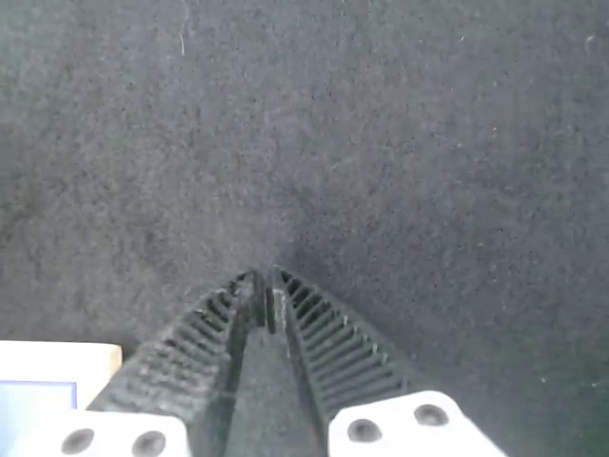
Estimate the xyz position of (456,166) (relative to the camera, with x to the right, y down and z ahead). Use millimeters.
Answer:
(50, -18, 137)

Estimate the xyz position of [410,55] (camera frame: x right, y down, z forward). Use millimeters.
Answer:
(35, -53, 137)

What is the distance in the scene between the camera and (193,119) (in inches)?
5.50

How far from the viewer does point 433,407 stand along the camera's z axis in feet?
0.258

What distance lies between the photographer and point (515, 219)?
0.447 ft

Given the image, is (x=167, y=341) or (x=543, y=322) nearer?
(x=167, y=341)

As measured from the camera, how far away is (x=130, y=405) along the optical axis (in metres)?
0.081

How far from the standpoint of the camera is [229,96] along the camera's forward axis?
0.139 metres

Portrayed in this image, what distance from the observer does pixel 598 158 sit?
0.443ft

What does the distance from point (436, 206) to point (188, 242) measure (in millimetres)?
80

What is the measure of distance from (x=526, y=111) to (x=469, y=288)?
0.058 m

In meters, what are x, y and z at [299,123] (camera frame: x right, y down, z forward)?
(0.000, -0.032, 0.138)

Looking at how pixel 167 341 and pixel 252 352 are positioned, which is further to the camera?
pixel 252 352

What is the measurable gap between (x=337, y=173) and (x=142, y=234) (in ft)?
0.218

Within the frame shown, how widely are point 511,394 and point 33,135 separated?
6.89 inches

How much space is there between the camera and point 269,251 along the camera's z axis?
0.140 m

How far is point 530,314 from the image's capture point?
0.137 meters

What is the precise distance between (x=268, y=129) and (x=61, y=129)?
68 millimetres

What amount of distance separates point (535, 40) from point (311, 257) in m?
0.098

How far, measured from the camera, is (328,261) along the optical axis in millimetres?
139

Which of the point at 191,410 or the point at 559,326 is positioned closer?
the point at 191,410
